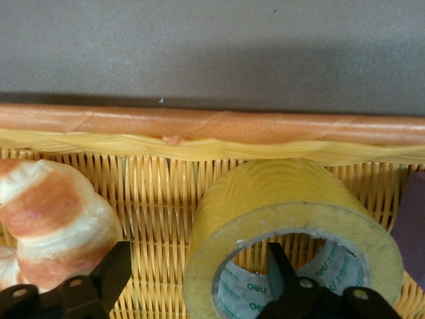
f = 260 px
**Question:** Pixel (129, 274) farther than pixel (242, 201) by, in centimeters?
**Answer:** Along the optical axis, pixel (129, 274) is offset behind pixel (242, 201) by 2.8cm.

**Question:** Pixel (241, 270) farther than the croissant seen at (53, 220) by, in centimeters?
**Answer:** Along the optical axis, pixel (241, 270) is offset behind the croissant seen at (53, 220) by 5.6cm.

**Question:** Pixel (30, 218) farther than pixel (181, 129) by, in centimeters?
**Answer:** Along the optical axis, pixel (30, 218) is offset behind pixel (181, 129) by 2.8cm.

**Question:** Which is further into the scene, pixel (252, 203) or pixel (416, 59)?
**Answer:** Of pixel (252, 203) and pixel (416, 59), the more distant from the viewpoint is pixel (416, 59).

